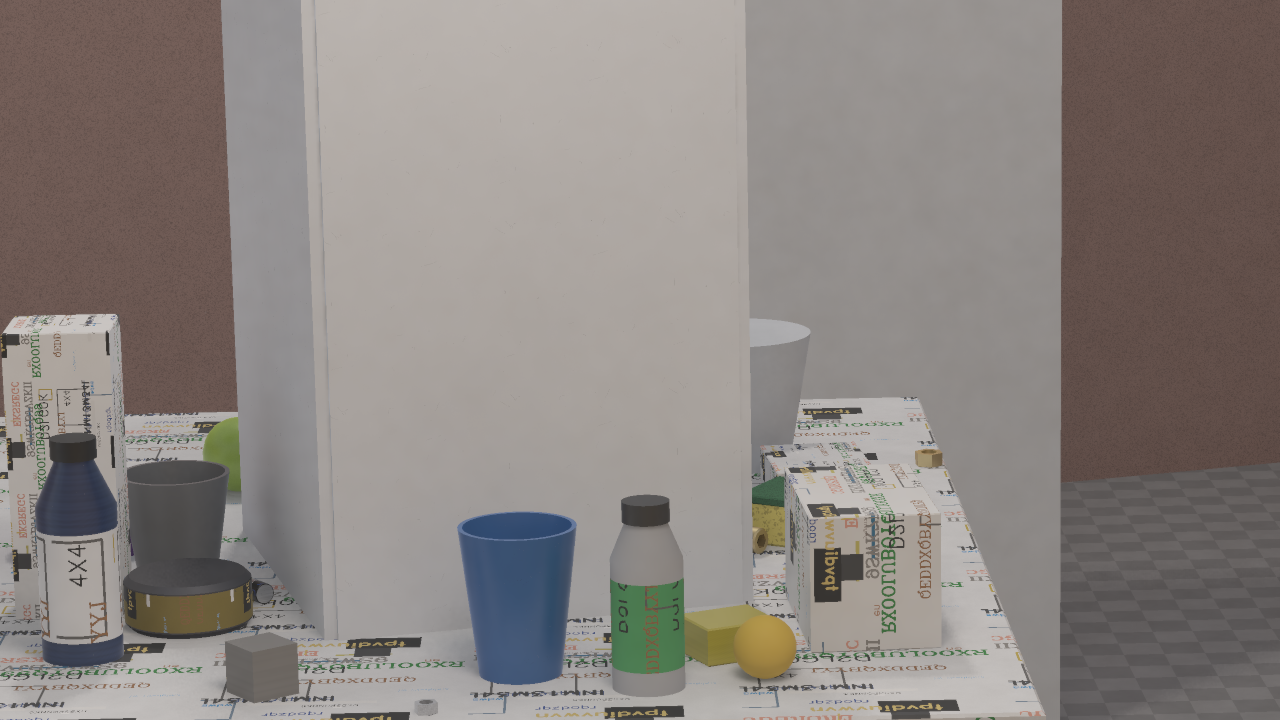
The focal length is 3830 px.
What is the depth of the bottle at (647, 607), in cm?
238.2
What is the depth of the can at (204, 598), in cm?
251.3
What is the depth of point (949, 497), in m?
2.853
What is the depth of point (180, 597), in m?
2.503
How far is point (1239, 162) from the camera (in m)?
5.995
